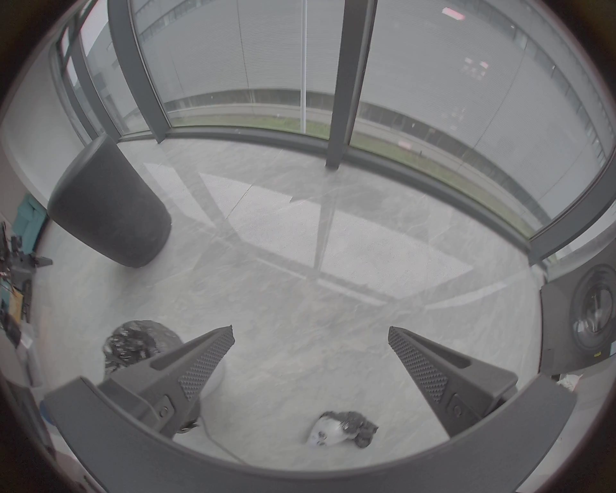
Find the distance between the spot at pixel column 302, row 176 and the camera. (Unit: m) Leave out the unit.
0.731
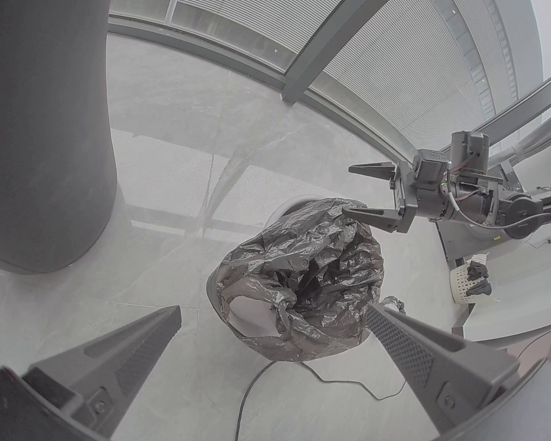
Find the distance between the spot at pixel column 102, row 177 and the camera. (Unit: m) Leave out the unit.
0.221
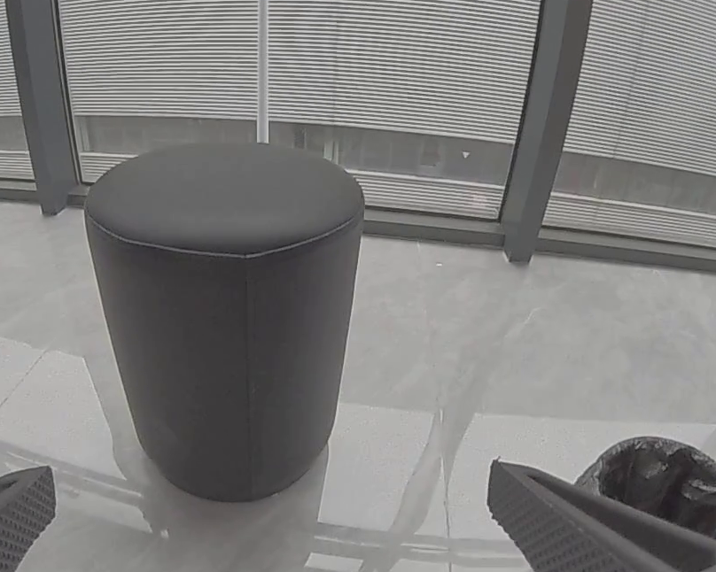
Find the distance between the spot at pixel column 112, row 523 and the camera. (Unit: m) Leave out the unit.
0.570
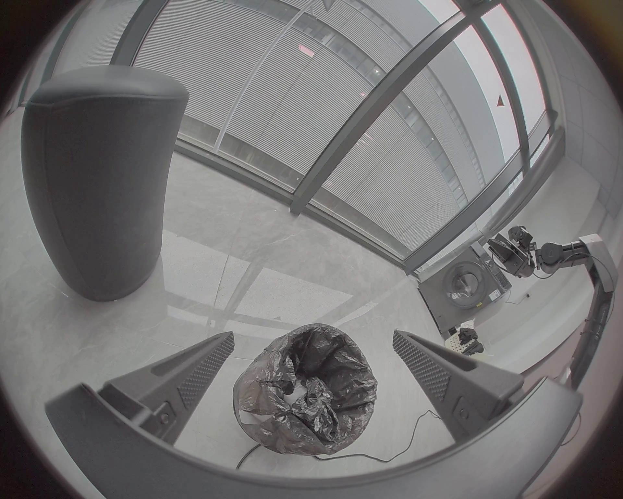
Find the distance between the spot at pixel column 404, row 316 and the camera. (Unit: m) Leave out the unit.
1.089
